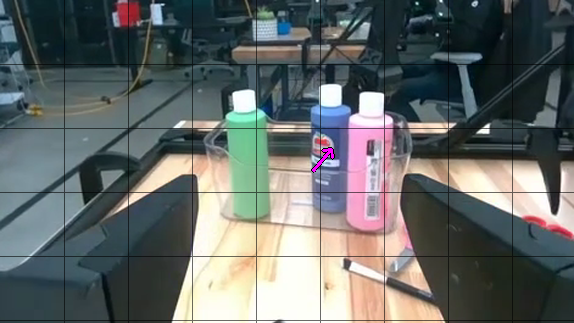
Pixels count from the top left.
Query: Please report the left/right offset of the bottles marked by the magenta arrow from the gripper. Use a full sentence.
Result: I need to move sideways to line up with the bottles marked by the magenta arrow, and the move is 6.3 centimeters right.
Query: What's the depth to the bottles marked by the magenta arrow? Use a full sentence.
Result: In this image, the depth of the bottles marked by the magenta arrow is roughly 48.6 centimeters.
